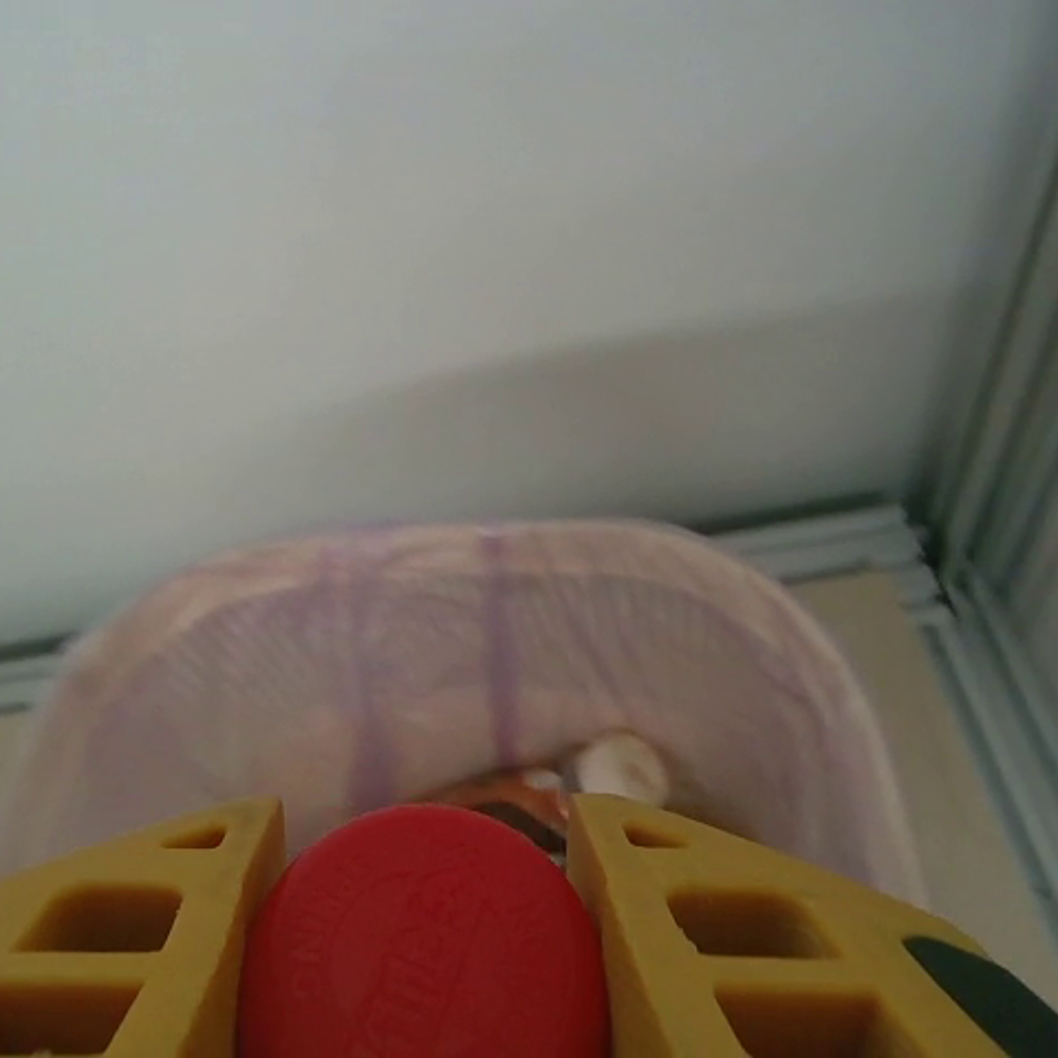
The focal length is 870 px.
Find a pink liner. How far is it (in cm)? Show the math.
Position in the image: (472, 563)
Edges: (43, 701), (871, 713)
Apparent size = sqrt((871 - 43)^2 + (713 - 701)^2) = 828 px
Actual size: about 23.8 cm
Depth = focal length * actual size / apparent size = 870 * 23.8 / 828 = 25.0 cm
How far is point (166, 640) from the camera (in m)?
0.292
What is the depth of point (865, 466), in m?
0.605
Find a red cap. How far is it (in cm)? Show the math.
Position in the image: (424, 944)
Edges: (252, 932), (594, 932)
Apparent size = 594 - 252 = 342 px
Actual size: about 2.5 cm
Depth = focal length * actual size / apparent size = 870 * 2.5 / 342 = 6.4 cm
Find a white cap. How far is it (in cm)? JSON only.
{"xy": [613, 765], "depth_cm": 34.2}
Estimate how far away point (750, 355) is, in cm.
52.8
